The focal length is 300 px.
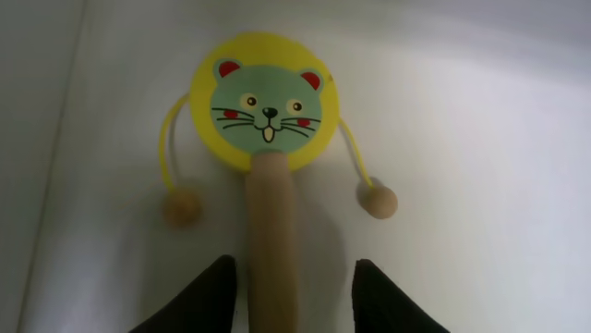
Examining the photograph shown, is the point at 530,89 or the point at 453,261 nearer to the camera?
the point at 453,261

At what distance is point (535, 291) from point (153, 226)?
0.144m

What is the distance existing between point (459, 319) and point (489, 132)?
72mm

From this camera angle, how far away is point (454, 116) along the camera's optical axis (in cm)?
11.4

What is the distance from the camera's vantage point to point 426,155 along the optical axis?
105 millimetres

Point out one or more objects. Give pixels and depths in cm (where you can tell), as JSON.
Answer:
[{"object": "rattle", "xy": [267, 102]}, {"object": "shelf", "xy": [480, 139], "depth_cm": 11.9}]

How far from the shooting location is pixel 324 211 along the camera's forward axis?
97mm

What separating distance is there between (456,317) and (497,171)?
57 mm

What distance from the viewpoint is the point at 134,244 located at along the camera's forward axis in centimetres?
8.9

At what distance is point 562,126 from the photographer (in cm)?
12.8

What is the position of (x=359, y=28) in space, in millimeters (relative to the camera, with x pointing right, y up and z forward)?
(25, 53, 113)

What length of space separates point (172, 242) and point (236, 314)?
0.029 m

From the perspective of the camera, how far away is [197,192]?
9.4 centimetres

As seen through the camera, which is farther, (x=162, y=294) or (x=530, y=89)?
(x=530, y=89)

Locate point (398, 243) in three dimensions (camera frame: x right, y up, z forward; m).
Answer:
(0.035, -0.025, 0.101)

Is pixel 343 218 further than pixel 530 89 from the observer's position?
No

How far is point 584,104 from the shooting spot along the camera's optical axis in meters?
0.132

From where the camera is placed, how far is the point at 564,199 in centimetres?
12.6
